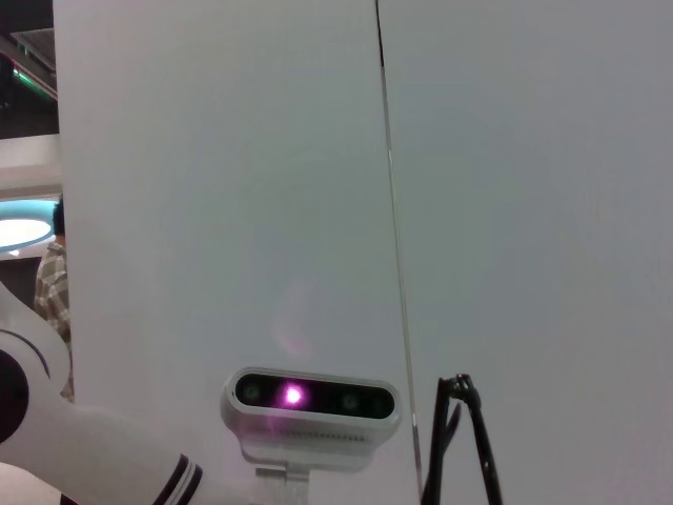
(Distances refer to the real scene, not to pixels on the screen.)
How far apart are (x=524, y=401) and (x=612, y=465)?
116 millimetres

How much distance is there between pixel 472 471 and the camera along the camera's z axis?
71.8cm

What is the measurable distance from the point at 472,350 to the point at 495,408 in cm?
6.9

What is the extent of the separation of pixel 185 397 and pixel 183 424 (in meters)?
0.031

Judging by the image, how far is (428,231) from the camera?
742 millimetres

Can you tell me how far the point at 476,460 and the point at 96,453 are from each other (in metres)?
0.465

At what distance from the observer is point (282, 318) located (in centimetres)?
74.3

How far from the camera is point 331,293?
0.742 m

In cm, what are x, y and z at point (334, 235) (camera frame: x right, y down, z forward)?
(-1.0, -2.2, 74.8)

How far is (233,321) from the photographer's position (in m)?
0.747

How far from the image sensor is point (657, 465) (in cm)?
70.5

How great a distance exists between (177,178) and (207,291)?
142mm

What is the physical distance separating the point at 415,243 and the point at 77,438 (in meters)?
0.452

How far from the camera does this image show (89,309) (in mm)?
758

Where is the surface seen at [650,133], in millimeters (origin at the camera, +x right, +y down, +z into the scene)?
(350, -138, 734)

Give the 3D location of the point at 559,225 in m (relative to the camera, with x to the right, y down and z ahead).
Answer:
(0.248, -0.033, 0.733)

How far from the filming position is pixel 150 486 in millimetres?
379

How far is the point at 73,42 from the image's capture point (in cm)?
79.2
